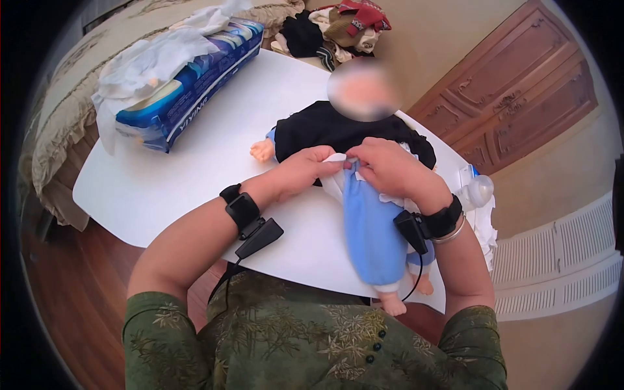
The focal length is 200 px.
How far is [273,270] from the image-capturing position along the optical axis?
11.27 inches

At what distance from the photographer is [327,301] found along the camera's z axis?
0.350 m

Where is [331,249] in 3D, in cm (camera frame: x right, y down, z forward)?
(1.3, 7.3, 32.2)

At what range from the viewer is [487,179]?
0.357 meters

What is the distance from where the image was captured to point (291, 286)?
1.192 feet

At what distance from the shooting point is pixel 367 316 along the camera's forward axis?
23.6 cm

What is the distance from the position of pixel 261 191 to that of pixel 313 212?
10.6 centimetres

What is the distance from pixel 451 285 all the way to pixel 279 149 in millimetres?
342

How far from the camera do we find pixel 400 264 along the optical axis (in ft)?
0.985

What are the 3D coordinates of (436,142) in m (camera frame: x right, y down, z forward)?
(0.415, -0.230, 0.629)

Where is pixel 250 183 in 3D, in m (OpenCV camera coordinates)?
(-0.092, -0.027, 0.242)

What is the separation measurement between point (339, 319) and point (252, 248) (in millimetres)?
148

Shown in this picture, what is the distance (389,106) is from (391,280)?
308 mm

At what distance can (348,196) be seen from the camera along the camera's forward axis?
0.314 metres

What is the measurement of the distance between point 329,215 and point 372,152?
12.3cm

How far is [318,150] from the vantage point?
0.946 feet

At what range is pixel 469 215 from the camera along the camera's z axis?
1.694 ft

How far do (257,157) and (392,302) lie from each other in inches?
12.79
